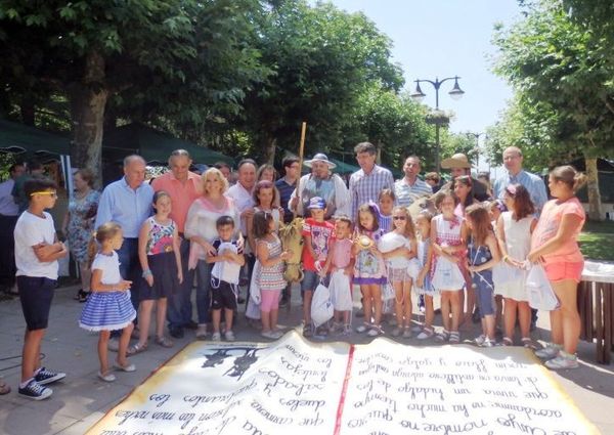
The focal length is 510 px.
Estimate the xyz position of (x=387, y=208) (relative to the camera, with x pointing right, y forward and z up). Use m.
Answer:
(0.90, 5.66, 0.10)

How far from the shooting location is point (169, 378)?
408cm

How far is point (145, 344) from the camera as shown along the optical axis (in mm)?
4848

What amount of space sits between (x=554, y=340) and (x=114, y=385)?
3.86 m

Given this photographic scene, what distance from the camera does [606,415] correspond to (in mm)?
3545

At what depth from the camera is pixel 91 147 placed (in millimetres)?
8773

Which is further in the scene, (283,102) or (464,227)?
(283,102)

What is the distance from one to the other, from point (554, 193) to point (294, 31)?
37.5 ft

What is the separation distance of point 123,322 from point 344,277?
2289 mm

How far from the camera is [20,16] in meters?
6.77

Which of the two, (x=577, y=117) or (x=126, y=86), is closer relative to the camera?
(x=126, y=86)

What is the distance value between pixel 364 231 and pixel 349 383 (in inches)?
76.0

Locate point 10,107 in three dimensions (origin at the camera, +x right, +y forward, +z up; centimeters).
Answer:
(-577, 988, 213)

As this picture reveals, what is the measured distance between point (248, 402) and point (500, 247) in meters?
2.87

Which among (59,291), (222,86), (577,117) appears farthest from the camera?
(577,117)

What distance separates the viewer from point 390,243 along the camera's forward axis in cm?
532

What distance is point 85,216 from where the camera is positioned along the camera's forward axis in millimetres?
6703

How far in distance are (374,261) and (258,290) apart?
1266 millimetres

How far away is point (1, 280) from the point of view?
25.3ft

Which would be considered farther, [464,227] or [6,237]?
[6,237]

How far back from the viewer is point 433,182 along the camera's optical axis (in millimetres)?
9234

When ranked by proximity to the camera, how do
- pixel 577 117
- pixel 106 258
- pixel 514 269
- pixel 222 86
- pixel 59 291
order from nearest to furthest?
pixel 106 258
pixel 514 269
pixel 59 291
pixel 222 86
pixel 577 117

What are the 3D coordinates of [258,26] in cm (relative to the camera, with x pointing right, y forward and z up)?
(-132, 1373, 519)
